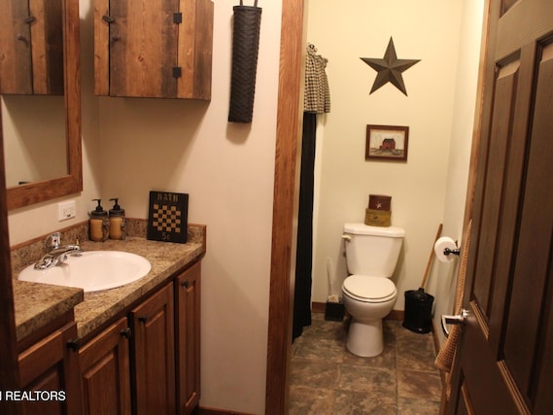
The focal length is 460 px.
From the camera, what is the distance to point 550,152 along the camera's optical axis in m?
0.79

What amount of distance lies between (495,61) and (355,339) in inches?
93.2

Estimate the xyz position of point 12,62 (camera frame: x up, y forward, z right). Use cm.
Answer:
(51, 167, -94)

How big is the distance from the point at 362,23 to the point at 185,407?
9.06 feet

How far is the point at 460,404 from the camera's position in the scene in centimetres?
132

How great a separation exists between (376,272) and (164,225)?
1813 millimetres

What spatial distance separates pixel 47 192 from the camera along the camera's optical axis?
6.07ft

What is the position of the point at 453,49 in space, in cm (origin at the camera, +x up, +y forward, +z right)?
(113, 326, 126)

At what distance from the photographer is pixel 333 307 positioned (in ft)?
12.0

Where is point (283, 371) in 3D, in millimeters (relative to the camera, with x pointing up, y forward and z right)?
(-799, 2258, 34)

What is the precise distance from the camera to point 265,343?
2.27 meters

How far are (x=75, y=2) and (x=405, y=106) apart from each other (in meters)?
2.31

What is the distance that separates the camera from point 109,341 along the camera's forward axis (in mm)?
1525

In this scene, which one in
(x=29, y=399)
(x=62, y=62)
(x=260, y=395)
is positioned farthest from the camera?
(x=260, y=395)

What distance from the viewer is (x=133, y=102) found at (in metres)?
2.19

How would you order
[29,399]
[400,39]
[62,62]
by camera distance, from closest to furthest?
[29,399], [62,62], [400,39]

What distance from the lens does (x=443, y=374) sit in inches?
107

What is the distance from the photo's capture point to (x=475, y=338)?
1191mm

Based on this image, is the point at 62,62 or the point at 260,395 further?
the point at 260,395

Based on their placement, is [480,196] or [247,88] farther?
[247,88]

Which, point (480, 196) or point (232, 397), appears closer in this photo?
point (480, 196)

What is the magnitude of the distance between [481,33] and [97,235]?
2120 mm

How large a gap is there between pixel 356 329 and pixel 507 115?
2378 mm
